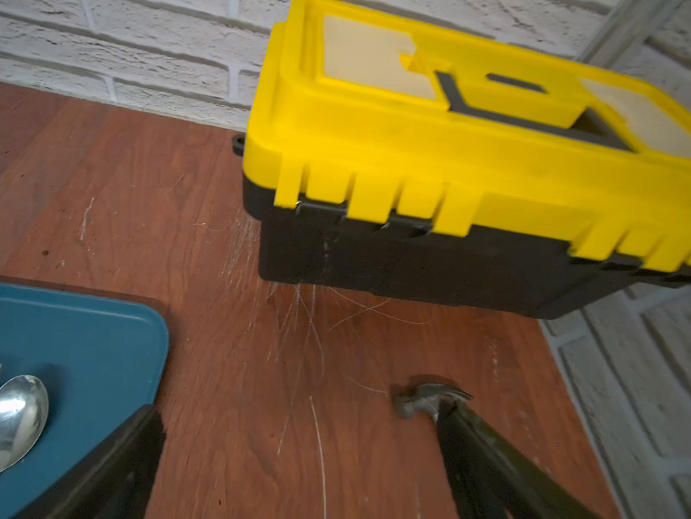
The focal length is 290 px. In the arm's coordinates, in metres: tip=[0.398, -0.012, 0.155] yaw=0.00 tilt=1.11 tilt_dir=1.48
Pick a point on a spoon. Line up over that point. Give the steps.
Spoon: at (13, 418)
Where the gripper would land: (270, 457)
Offset right in the image ≈ -0.162 m
Offset up in the image ≈ 0.014 m
Image right, in the arm's axes = (cos(yaw), sin(yaw)) = (cos(0.00), sin(0.00)) = (1.000, 0.000)
Image up, in the arm's axes = (-sin(yaw), cos(yaw)) = (0.000, 1.000)
Move = offset right × image right + offset up × image up = -0.162 × (1.000, 0.000) + 0.014 × (0.000, 1.000) = (-0.162, 0.014) m
Goal = tip + move = (0.398, -0.012) + (-0.162, 0.014) = (0.236, 0.002) m
Distance to move = √((-0.162)² + 0.014²) = 0.163 m
Lined up already (within 0.02 m)? 0.163 ≥ 0.02, so no
